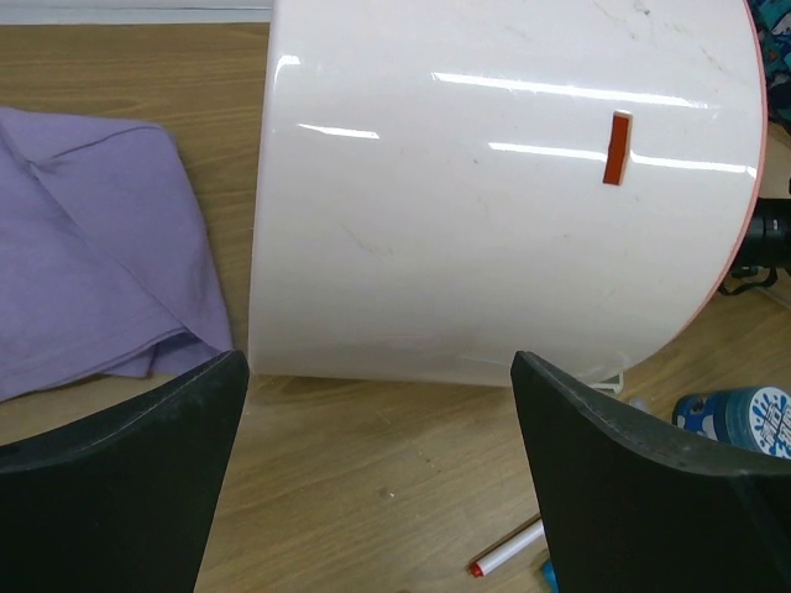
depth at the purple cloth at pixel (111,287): 28.7 cm.
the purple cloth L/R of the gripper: Left.
